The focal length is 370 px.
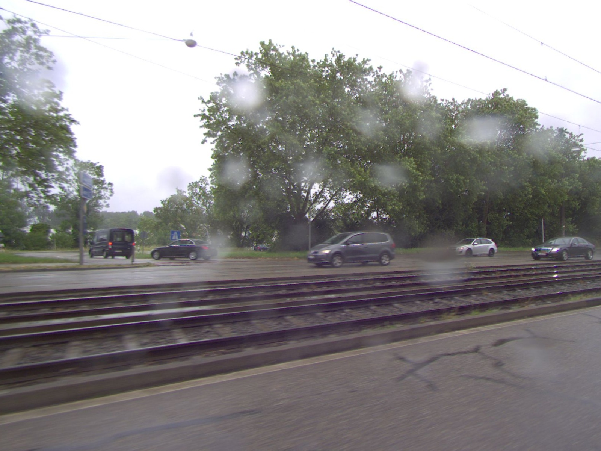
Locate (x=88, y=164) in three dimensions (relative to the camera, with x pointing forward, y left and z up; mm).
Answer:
(60731, 33828, 9380)

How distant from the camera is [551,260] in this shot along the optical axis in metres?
18.8

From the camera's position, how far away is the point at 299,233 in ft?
113

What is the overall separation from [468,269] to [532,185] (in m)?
33.7

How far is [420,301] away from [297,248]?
26522 mm

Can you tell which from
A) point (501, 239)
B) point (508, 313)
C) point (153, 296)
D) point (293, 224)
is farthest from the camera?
point (501, 239)

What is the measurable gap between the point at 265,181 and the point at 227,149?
387 cm

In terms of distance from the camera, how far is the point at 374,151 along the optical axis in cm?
3258

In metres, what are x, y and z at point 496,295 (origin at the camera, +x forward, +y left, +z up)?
(9.00, -4.89, -1.68)

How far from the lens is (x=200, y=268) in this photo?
15.6 m

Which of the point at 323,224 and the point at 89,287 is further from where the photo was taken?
the point at 323,224

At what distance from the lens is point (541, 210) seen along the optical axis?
1748 inches

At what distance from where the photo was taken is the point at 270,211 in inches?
1403

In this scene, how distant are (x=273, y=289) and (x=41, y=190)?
17926 mm

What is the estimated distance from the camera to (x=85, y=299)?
8.20 metres

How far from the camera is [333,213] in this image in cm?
3809

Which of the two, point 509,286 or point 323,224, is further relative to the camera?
point 323,224

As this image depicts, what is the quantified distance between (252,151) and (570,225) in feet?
155

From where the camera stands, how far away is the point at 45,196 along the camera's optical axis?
21737 millimetres

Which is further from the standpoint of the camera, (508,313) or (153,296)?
(153,296)

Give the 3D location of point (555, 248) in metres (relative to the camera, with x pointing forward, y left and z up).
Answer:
(23.03, -16.42, -1.43)

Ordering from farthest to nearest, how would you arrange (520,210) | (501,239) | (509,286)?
(520,210), (501,239), (509,286)

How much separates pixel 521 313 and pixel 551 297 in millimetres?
2875
